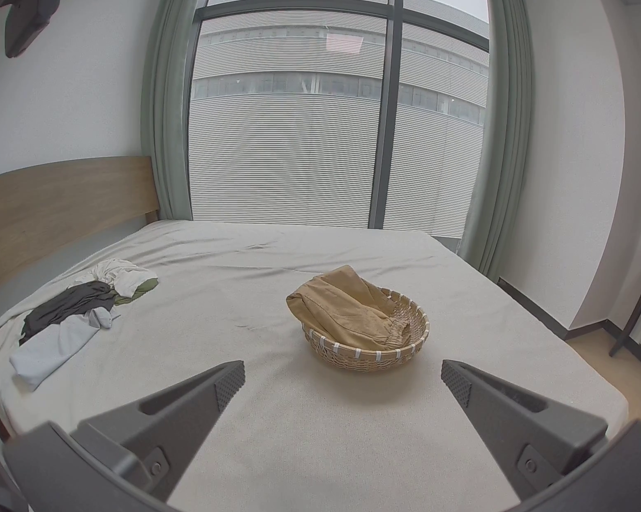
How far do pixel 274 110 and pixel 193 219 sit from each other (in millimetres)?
975

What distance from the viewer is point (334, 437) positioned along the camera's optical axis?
10.22 inches

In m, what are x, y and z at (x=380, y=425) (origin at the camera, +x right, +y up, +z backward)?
(0.088, -0.267, -0.271)

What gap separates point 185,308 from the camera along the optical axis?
539 mm

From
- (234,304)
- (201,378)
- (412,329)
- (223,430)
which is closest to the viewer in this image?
(201,378)

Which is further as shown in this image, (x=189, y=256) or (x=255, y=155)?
(x=255, y=155)

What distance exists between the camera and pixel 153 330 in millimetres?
451

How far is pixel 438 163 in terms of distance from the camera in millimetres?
1263

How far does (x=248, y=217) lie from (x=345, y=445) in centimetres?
147.5

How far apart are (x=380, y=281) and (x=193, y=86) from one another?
1783mm

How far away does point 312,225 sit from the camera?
4.520 feet

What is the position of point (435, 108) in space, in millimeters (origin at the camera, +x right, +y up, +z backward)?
(750, 1002, -1135)

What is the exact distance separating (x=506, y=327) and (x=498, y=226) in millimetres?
1151

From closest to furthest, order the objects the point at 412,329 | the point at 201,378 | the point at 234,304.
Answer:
the point at 201,378 < the point at 412,329 < the point at 234,304

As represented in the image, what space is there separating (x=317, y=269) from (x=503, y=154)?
4.887 ft

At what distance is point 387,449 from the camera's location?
23.3 centimetres

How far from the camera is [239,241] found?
1032mm

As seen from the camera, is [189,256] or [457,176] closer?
[189,256]

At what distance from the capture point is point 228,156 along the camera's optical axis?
1.354m

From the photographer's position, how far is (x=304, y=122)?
128.5 cm

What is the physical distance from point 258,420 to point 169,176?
1.572 metres

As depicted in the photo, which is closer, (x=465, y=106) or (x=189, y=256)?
(x=189, y=256)

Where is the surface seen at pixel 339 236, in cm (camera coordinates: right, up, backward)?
(10.2, 10.8, -118.4)
